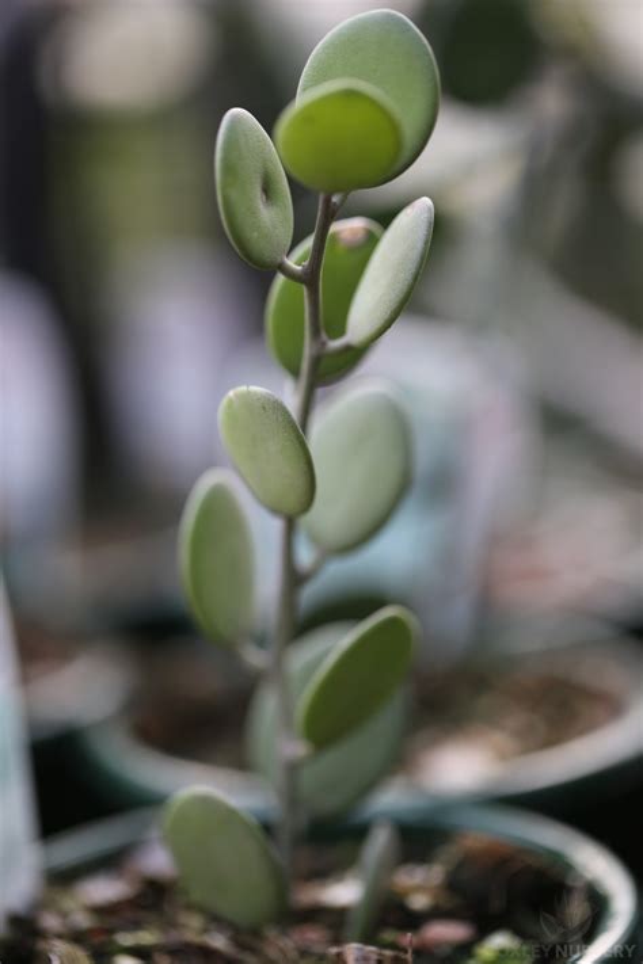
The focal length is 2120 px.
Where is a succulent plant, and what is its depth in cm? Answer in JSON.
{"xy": [314, 471], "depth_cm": 34.4}
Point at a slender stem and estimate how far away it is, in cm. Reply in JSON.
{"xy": [286, 536], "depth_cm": 37.4}
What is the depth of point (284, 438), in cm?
34.3
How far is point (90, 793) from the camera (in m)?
0.552
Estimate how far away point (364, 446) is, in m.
0.382
